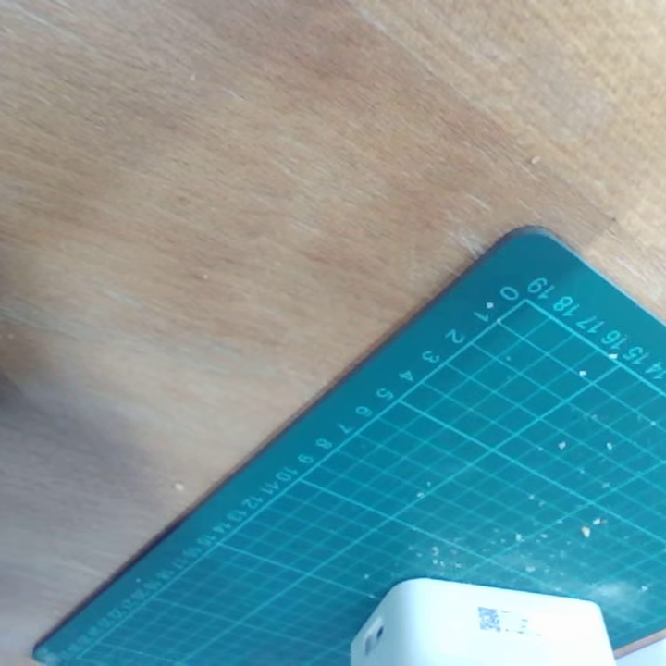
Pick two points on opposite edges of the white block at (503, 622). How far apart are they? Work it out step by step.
Actual size ≈ 14.2 cm
Edges: (366, 622), (602, 622)
Size in pixels = 602 - 366 = 236 px
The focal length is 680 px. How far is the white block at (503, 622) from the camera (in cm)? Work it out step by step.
Depth = focal length × actual size / size in pixels = 680 × 14.2 / 236 = 40.9 cm
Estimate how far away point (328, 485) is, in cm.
33.0
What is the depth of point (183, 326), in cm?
26.0
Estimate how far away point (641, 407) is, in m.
0.296
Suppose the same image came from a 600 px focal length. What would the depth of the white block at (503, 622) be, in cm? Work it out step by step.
Depth = focal length × actual size / size in pixels = 600 × 14.2 / 236 = 36.1 cm
